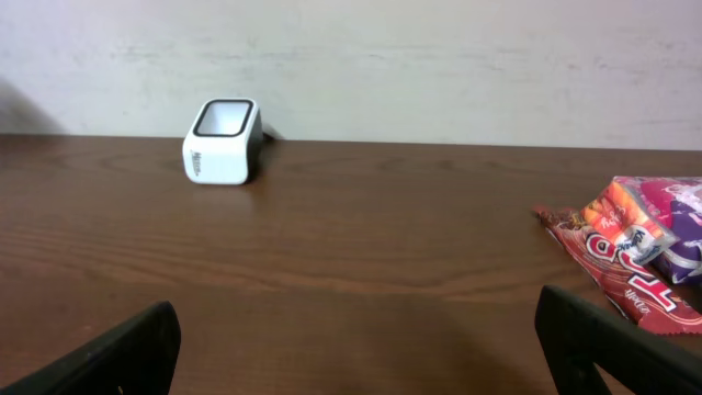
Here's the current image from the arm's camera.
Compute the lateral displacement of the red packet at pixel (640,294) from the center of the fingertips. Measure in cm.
Something like 23.8 centimeters to the right.
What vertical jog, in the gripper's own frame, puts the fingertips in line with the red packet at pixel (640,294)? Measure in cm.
It's 12.1 centimeters down.
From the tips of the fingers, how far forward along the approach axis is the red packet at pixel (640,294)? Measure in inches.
6.2 inches from the fingertips.
